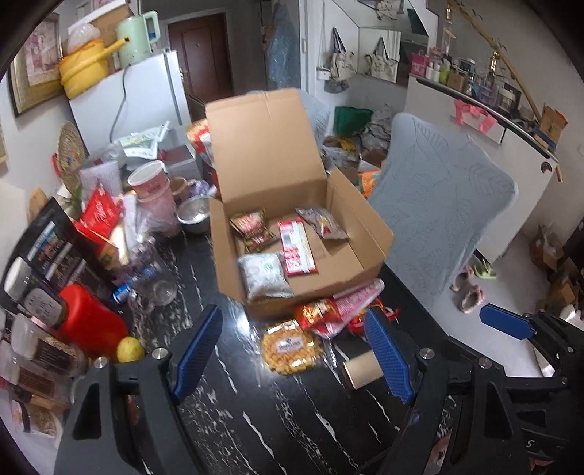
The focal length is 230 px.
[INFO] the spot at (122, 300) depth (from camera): 0.37 m
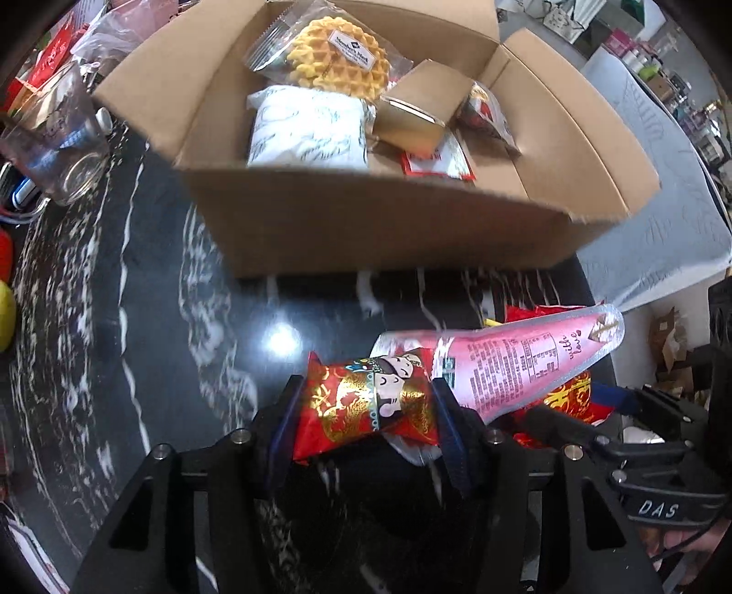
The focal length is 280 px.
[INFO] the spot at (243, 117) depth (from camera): 0.13 m
